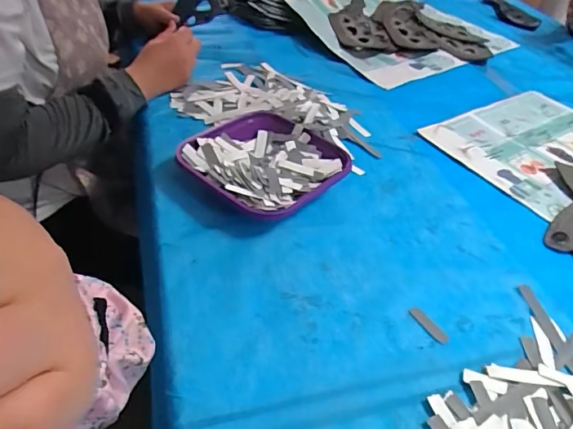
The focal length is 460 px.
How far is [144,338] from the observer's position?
0.29 m

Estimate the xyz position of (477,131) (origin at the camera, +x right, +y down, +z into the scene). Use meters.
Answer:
(0.326, -0.142, 0.780)

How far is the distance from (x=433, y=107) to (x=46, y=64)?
0.64 metres

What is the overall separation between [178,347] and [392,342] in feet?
0.68

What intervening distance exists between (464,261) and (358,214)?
0.453 feet

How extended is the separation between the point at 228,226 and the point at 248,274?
0.07m

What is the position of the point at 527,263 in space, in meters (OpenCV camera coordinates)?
(0.293, 0.059, 0.553)

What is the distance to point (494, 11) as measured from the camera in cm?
132.1

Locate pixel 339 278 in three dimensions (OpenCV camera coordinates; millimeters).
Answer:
(58, 70, 500)

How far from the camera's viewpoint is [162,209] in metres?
0.55

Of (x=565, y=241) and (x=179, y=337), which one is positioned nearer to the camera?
(x=179, y=337)

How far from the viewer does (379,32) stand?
103.0 cm

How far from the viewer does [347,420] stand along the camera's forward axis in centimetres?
38.6

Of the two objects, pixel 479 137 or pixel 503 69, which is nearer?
pixel 479 137

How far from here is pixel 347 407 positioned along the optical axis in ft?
1.29

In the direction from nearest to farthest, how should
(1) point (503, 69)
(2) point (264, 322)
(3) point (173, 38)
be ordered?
(2) point (264, 322) → (3) point (173, 38) → (1) point (503, 69)

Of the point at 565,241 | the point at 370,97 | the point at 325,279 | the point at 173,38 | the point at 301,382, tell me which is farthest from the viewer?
the point at 370,97

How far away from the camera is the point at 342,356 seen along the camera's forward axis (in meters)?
0.43

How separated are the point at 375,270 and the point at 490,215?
0.20 metres

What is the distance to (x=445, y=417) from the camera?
39.1cm

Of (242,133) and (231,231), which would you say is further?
(242,133)

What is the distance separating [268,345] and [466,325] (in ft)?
0.69

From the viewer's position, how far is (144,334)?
290 mm
